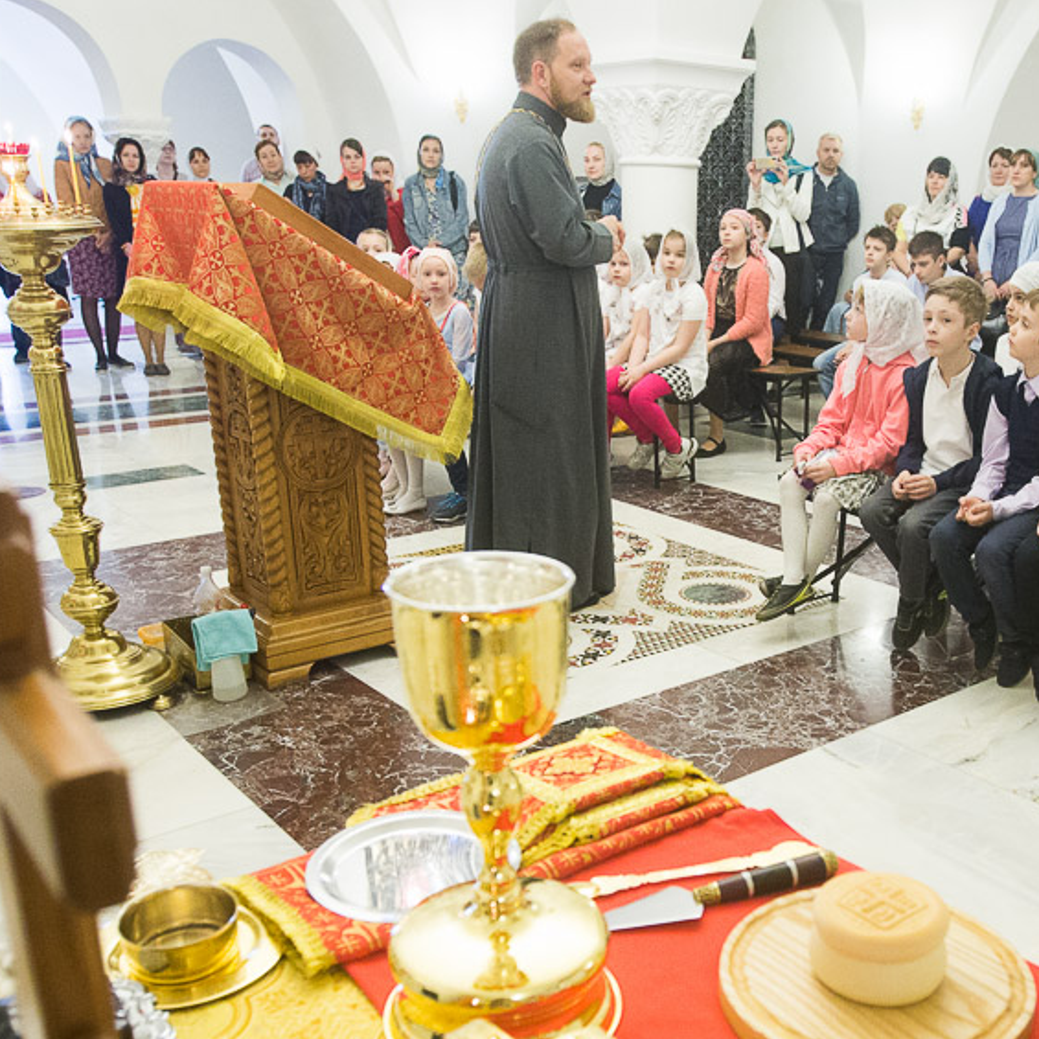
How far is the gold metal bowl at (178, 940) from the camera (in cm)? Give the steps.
Edges: (119, 932), (236, 932)
Physical size parallel to the image plane ≈ 12.2 cm
Size in the image = 236 - 119 = 117 px
Focal length ≈ 1190 px
Depth = focal length * physical size / size in the image = 1190 * 12.2 / 117 = 124.1 cm
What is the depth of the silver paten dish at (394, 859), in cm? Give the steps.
Edges: (313, 897), (464, 815)
Physical size parallel to the image plane ≈ 19.8 cm
Size in the image = sqrt((464 - 313)^2 + (897 - 815)^2) = 172 px
Depth = focal length * physical size / size in the image = 1190 * 19.8 / 172 = 137.0 cm
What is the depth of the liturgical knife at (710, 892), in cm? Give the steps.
Edges: (607, 923), (838, 864)
Physical size parallel to the image plane ≈ 26.8 cm
Size in the image = sqrt((838 - 607)^2 + (923 - 864)^2) = 238 px
Depth = focal length * physical size / size in the image = 1190 * 26.8 / 238 = 134.0 cm
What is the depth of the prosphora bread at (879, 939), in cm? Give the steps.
Edges: (808, 945), (946, 945)
Physical size parallel to the image plane ≈ 12.9 cm
Size in the image = 946 - 808 = 138 px
Depth = focal length * physical size / size in the image = 1190 * 12.9 / 138 = 111.2 cm
